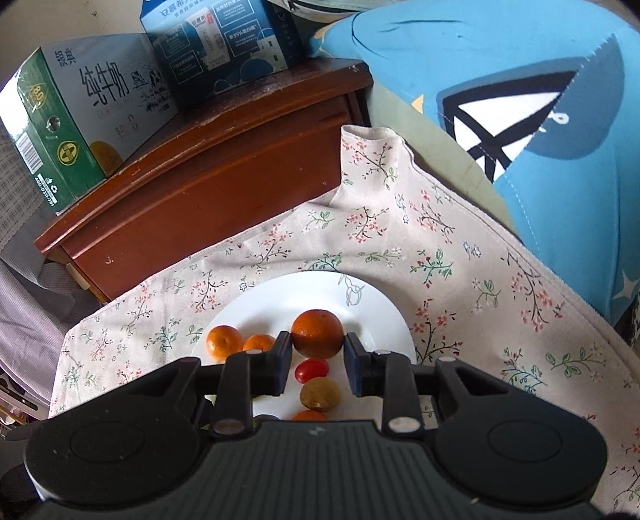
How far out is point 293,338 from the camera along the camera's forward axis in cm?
14.0

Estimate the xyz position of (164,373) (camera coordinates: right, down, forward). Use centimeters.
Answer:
(-4.6, 3.2, 7.9)

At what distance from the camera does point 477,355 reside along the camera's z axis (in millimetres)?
196

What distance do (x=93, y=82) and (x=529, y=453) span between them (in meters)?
0.466

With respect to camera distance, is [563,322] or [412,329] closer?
[563,322]

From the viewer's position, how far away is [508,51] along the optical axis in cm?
9.0

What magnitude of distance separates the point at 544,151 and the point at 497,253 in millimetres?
83

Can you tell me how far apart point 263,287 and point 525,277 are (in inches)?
9.23

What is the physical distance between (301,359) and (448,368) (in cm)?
17.5

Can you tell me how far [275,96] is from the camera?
0.263 meters

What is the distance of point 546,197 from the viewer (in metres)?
0.112

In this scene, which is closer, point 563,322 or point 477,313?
point 563,322

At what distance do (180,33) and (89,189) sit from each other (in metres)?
0.334

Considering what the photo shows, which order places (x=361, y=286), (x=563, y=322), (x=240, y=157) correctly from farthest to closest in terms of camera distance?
1. (x=240, y=157)
2. (x=361, y=286)
3. (x=563, y=322)

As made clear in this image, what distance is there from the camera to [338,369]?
8.89 inches

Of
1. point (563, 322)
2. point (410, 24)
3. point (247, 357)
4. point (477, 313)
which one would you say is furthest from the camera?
point (477, 313)

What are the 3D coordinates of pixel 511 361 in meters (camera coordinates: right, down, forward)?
(0.143, 0.067, 0.176)

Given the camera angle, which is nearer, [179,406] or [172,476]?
[172,476]

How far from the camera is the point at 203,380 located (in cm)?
8.6

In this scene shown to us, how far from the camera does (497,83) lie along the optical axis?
0.110 metres

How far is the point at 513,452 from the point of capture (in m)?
0.041

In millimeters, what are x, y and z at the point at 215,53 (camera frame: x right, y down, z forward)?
(-172, -368, 389)

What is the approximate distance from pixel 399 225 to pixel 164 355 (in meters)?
0.297
